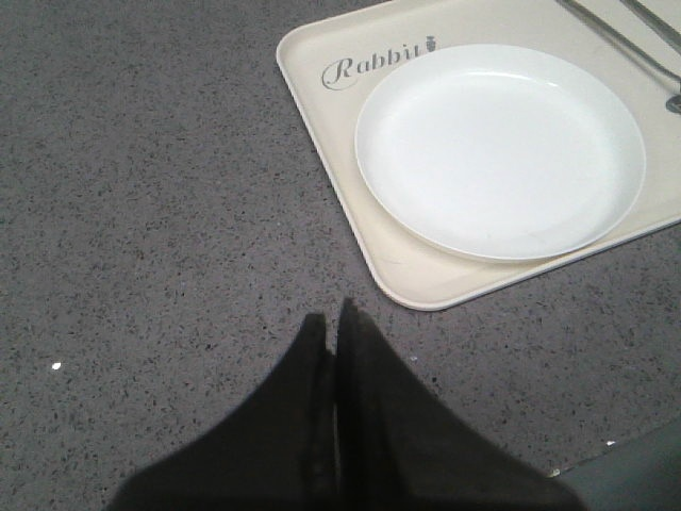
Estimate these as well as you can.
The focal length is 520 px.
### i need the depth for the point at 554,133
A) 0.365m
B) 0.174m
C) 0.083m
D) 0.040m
A) 0.365m

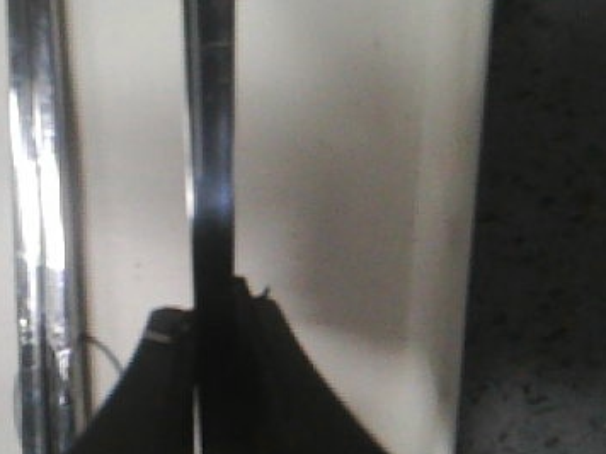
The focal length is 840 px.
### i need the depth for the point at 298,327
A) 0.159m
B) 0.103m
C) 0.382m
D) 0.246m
A) 0.159m

